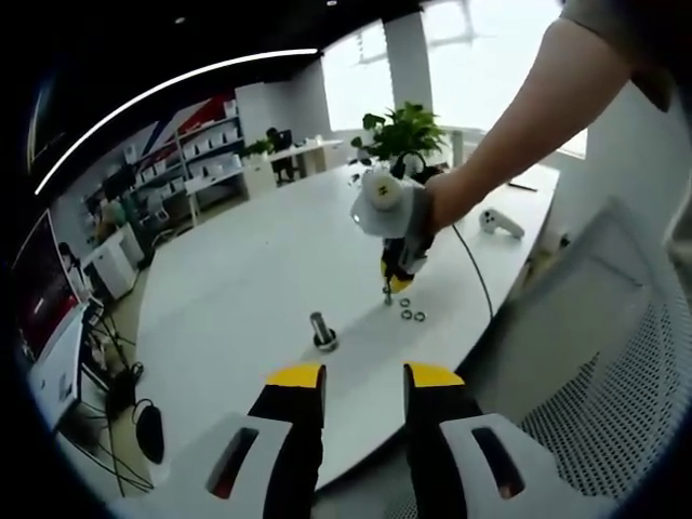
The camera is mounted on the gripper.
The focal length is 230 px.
The camera's distance to the point at (427,80) is greater than its distance to the point at (454,282) by 1604 mm.
The distance from the camera to the point at (340,350) is 332 mm.
The camera depth at the point at (508,311) is 344 mm.
The range from the camera to the point at (316,184) is 1106 mm.
The actual distance between the point at (507,186) and the point at (469,165) is close to 853 mm.
